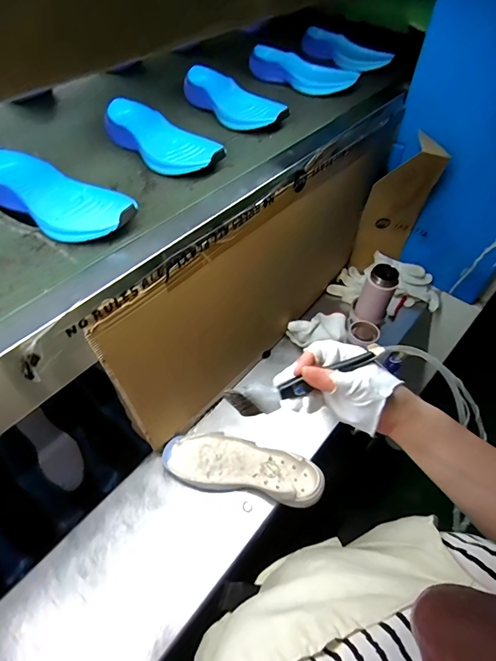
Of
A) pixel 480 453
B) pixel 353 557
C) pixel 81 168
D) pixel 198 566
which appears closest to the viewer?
pixel 353 557

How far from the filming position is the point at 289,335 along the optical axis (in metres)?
0.890

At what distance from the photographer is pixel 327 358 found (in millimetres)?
386

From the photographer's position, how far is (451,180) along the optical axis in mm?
796

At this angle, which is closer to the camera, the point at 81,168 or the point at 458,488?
the point at 458,488

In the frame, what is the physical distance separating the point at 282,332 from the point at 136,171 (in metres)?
0.493

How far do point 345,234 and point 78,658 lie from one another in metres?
0.937

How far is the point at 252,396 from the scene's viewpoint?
37.2cm

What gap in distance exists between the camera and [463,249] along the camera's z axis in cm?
92.2

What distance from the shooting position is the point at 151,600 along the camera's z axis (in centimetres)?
60.2

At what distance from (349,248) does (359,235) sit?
0.040m

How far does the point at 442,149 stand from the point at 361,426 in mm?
609

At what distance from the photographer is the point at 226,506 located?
26.53 inches

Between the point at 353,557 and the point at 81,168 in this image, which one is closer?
the point at 353,557

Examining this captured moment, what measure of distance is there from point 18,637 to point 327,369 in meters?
0.616

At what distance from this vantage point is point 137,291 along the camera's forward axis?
0.444 metres

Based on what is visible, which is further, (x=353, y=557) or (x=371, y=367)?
(x=371, y=367)

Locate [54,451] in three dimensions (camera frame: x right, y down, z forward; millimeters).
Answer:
(-376, 234, 742)

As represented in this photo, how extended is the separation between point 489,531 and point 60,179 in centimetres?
62.5

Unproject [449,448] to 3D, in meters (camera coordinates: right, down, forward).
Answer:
(0.196, 0.115, 0.372)

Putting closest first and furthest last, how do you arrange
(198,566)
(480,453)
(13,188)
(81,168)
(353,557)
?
(353,557)
(480,453)
(13,188)
(81,168)
(198,566)

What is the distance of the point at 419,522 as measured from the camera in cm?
33.6

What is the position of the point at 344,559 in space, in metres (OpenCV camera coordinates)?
(0.083, 0.197, 0.330)
